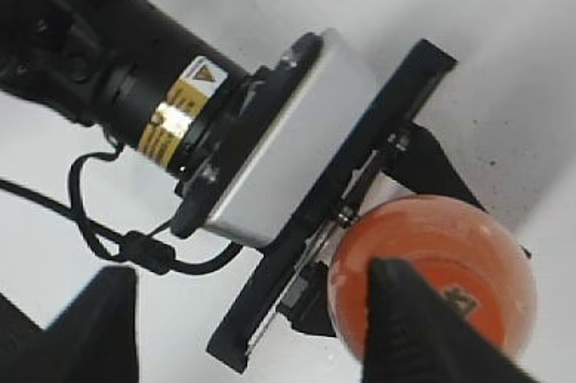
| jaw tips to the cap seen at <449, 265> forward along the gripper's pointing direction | 3.7 cm |
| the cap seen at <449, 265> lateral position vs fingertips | Right 4.5 cm |
